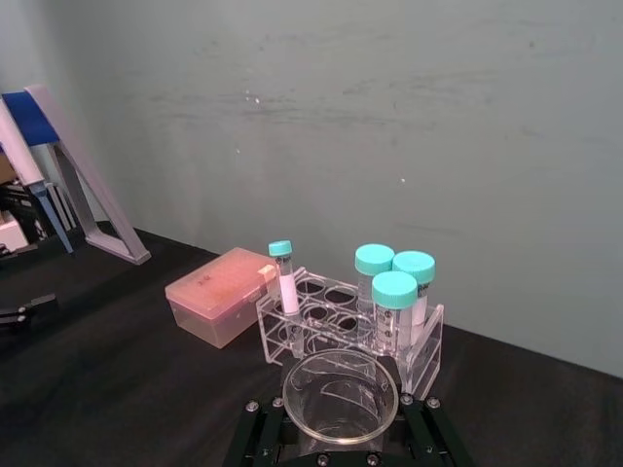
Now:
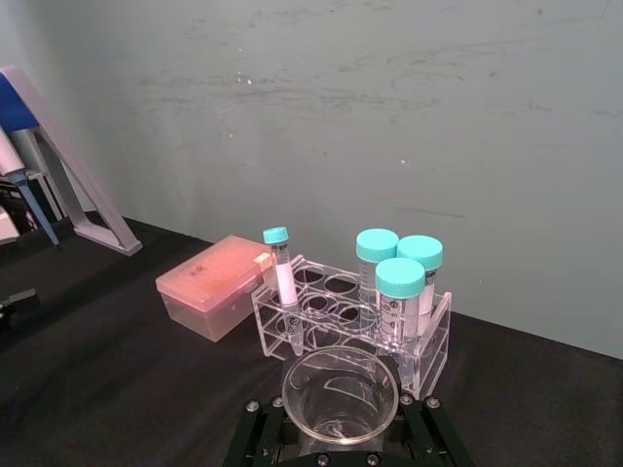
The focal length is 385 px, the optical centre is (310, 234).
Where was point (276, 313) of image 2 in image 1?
[279, 322]
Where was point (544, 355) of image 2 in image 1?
[532, 367]
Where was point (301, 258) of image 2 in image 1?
[303, 270]
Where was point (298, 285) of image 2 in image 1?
[300, 296]
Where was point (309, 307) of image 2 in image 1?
[309, 317]
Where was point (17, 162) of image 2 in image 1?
[38, 174]
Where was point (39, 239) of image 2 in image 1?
[52, 247]
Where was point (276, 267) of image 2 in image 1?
[280, 278]
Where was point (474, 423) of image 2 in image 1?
[463, 429]
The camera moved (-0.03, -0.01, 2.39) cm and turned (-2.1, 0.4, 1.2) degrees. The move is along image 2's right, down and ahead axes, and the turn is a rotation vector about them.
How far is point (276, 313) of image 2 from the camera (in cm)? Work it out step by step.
Same point in image 1: (279, 322)
Lens distortion: small
Without the rotation = (279, 322) rotated by (2.1, -0.4, -1.2) degrees = (278, 308)
Disparity in y = 308 − 313 = -5 px, too small to triangulate
Depth by eye ≈ 36.1 cm
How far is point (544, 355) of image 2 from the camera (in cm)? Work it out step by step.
Same point in image 1: (532, 367)
Lens distortion: small
Without the rotation = (532, 367) rotated by (2.1, -0.4, -1.2) degrees = (528, 346)
Disparity in x = 528 − 544 = -16 px
Pixels from centre = 528 − 310 = 218 px
Depth = (focal length × move right − pixels from centre × move ahead) / disparity = (385 × (-0.03) − 218 × 2.39) / (-16) = (-11.55 − 521.02) / (-16) = -532.57 / (-16) = 33.3 cm
